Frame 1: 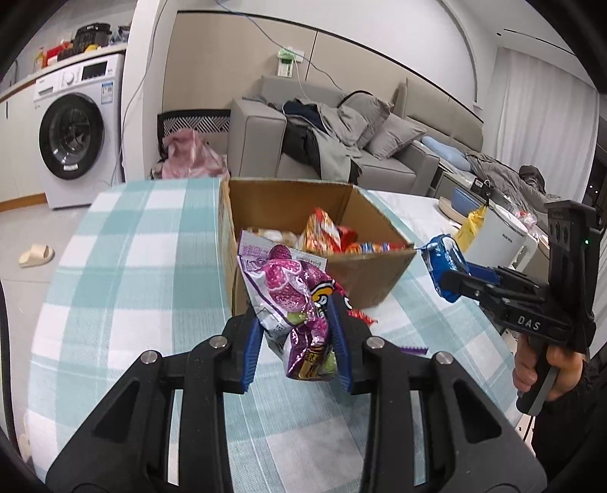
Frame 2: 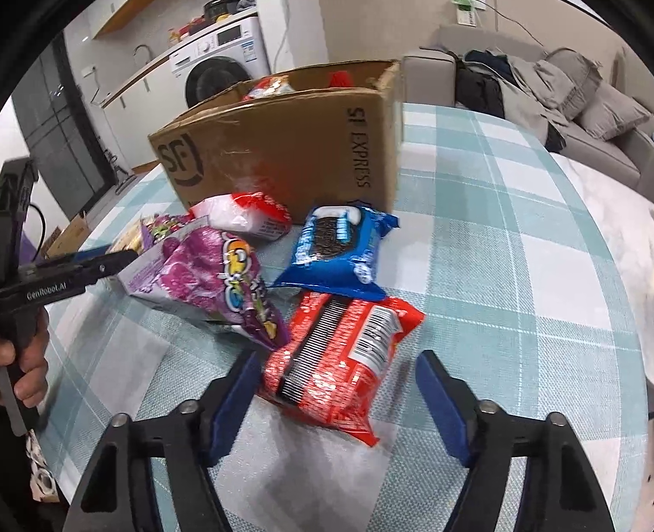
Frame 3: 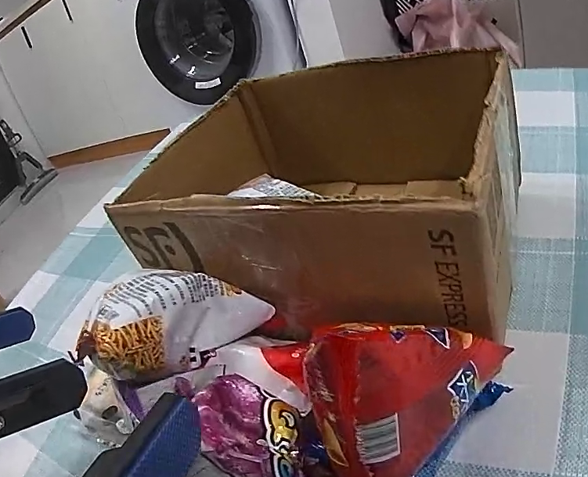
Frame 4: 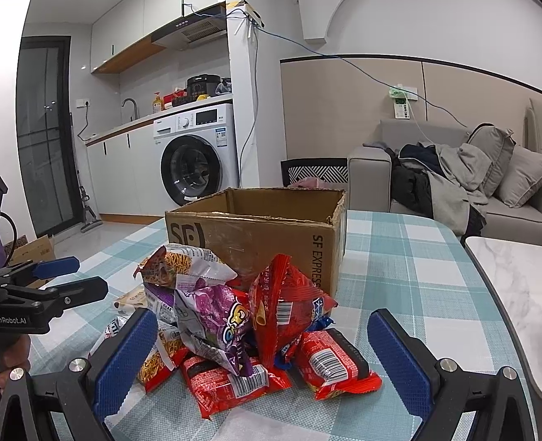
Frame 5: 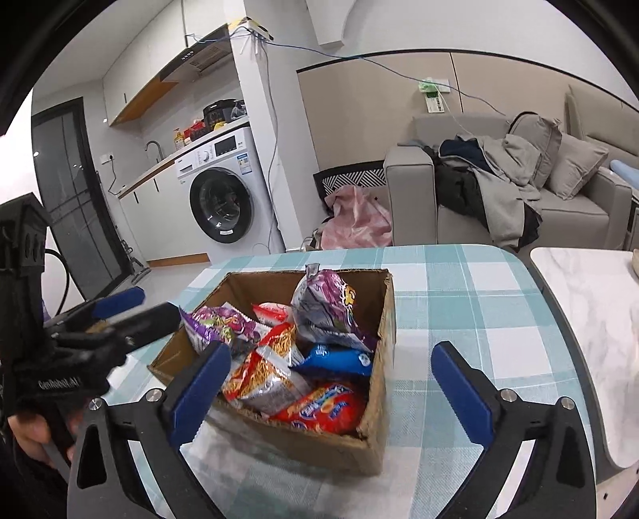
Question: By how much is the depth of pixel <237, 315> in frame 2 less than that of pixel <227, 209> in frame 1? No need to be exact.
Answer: 12 cm

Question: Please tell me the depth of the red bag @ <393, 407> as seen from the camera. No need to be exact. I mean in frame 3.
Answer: roughly 13 cm

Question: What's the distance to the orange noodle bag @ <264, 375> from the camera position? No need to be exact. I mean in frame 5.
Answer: roughly 16 cm

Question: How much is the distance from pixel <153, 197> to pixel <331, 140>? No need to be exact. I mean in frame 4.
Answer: roughly 142 cm

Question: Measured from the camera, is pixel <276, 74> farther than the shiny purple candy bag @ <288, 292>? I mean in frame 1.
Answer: yep

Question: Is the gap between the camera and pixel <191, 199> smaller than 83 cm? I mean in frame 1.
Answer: yep

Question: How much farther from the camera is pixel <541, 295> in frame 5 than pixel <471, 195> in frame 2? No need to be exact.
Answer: 5 cm

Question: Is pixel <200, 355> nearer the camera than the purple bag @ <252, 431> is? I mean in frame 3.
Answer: nope

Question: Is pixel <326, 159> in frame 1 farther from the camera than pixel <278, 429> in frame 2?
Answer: yep

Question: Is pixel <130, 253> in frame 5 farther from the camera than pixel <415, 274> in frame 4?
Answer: yep

